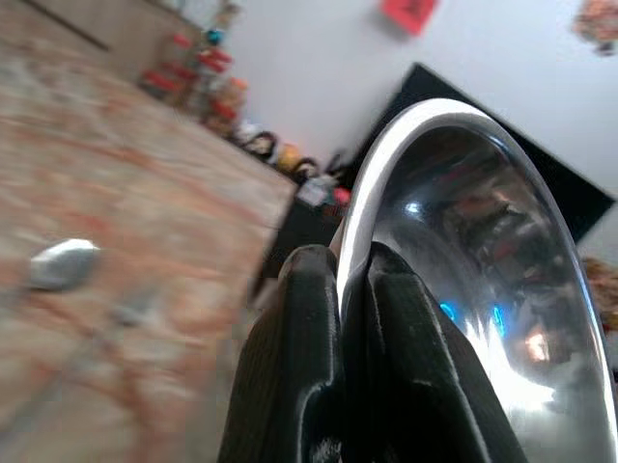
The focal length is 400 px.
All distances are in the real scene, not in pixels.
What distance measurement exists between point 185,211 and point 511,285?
43.5 centimetres

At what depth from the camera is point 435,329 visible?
0.064m

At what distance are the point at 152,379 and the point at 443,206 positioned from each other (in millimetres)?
232

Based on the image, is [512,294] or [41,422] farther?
[41,422]

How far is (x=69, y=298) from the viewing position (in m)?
0.297

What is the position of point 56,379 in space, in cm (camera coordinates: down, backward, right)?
(9.0, -24.1, -15.8)

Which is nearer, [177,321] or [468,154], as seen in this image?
[468,154]

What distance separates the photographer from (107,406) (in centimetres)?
24.4

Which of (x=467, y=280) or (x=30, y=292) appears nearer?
(x=467, y=280)

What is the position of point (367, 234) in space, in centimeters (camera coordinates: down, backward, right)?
(0.0, -8.5, 1.2)

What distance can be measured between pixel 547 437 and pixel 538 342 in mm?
40

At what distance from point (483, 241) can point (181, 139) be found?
74.4 centimetres

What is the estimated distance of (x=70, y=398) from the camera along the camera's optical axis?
0.236 m

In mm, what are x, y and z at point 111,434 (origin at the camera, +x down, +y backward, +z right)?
(119, -231, -119)

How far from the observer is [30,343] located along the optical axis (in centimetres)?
25.2

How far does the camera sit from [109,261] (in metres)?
0.356

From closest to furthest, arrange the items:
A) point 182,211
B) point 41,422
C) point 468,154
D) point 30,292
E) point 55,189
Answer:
point 468,154 → point 41,422 → point 30,292 → point 55,189 → point 182,211

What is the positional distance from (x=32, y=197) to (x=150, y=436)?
10.70 inches

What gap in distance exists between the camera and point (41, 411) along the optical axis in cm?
22.2

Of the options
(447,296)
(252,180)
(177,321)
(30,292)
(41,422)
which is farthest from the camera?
(252,180)

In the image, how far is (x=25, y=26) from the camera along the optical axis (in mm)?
885

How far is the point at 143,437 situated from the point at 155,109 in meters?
0.803

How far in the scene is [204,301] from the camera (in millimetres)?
384
